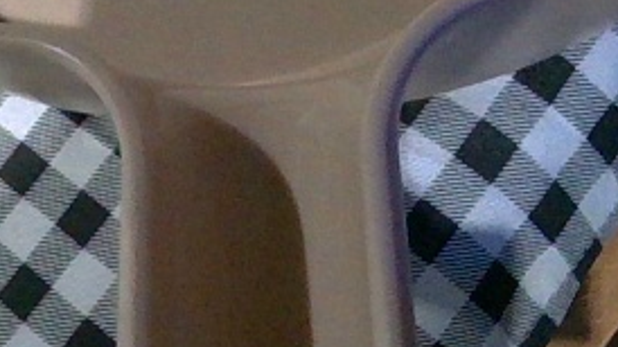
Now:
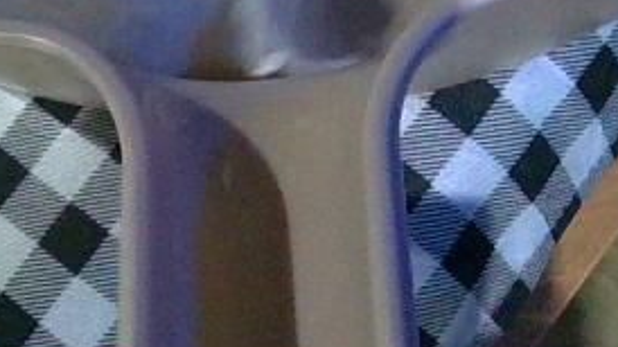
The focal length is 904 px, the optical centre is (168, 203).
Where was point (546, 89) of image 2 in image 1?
[560, 143]
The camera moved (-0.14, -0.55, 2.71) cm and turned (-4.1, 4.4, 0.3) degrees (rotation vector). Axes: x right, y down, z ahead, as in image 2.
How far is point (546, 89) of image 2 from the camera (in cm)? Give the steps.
Same point in image 1: (560, 143)
Lens distortion: small
Without the rotation = (560, 143) rotated by (4.1, -4.4, -0.3) degrees = (482, 78)
Shift in x = 482 − 546 = -64 px
Pixels from centre = 482 − 168 = 314 px
Depth = (focal length × move right − pixels from centre × move ahead) ÷ shift = (904 × (-0.14) − 314 × 2.71) ÷ (-64) = (-126.56 − 850.94) ÷ (-64) = -977.5 ÷ (-64) = 15.3 cm
